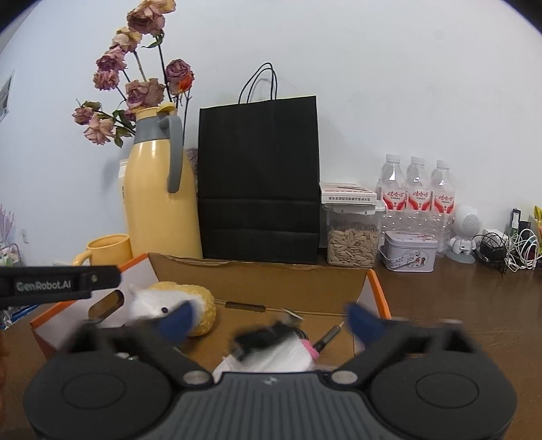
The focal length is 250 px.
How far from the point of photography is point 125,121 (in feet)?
1.583

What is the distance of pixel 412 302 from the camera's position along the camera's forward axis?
13.18 inches

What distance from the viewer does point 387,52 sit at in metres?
0.421

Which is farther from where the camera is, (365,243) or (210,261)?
(365,243)

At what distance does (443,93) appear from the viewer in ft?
1.374

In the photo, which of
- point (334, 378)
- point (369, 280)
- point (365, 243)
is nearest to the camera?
point (334, 378)

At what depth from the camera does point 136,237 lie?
1.316 ft

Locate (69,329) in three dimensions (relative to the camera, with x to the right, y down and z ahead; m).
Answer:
(-0.224, 0.095, 0.200)

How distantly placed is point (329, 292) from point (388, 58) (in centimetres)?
55.4

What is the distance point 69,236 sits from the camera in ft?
2.671

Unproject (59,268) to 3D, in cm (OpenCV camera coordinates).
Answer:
(-11.3, 1.3, 9.8)

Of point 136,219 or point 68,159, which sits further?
point 68,159

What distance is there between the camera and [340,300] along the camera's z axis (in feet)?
1.013

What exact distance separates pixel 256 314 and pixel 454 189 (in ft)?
1.620

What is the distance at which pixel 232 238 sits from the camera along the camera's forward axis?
520 mm

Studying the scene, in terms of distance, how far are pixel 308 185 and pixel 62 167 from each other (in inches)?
38.77

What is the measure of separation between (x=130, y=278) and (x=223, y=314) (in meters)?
0.142

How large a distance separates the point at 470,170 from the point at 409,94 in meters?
0.240

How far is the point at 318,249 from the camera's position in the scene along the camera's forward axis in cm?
54.0

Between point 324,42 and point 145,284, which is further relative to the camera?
point 324,42

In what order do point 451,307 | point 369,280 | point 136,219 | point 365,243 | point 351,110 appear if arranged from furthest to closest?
point 351,110 > point 365,243 > point 136,219 > point 451,307 > point 369,280

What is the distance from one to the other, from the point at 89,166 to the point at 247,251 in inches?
26.92

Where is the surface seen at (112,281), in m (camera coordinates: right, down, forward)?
(-0.110, 0.026, 0.148)
